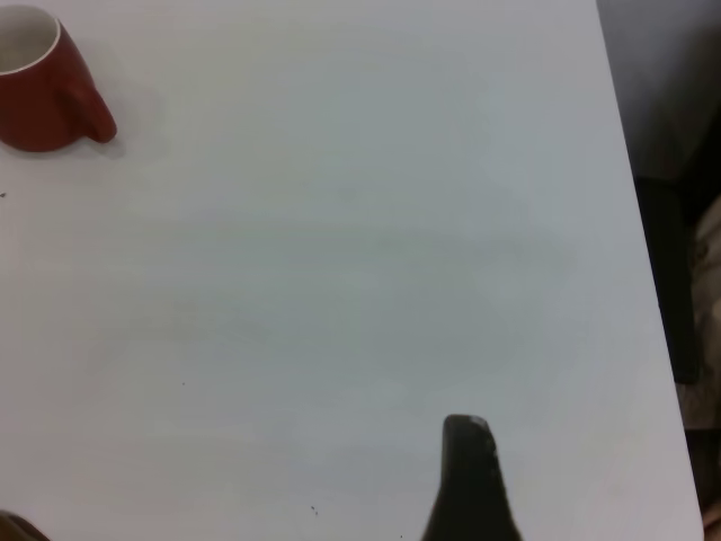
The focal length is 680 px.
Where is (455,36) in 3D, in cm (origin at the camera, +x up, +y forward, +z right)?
(23.0, 66.1, 9.7)

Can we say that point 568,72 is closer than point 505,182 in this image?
No

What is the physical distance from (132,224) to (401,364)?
239 millimetres

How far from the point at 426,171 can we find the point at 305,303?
0.525 feet

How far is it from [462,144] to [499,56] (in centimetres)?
11.5

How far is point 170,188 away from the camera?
56.1 cm

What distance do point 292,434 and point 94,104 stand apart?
29.8cm

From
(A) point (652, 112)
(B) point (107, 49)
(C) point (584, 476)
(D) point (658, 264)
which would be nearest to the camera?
(C) point (584, 476)

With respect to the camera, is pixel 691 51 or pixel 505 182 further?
pixel 691 51

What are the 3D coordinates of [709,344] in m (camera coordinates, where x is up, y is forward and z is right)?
(-0.083, 0.845, 0.433)

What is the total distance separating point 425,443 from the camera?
1.528ft

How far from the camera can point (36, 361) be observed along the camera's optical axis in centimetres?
48.5

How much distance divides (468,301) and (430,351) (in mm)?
51

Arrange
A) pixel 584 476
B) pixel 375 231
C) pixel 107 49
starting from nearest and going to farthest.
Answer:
pixel 584 476, pixel 375 231, pixel 107 49

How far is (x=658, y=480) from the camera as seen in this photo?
46.0 cm

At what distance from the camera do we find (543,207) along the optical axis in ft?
1.854

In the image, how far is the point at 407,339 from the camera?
503 mm

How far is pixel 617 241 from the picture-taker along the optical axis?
1.810ft

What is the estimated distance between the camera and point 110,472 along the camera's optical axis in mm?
450

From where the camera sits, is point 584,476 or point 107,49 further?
point 107,49

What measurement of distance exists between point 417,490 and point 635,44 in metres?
0.761

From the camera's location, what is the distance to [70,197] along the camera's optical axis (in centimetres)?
55.3

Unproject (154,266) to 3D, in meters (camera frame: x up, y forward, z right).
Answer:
(0.007, 0.525, -0.152)
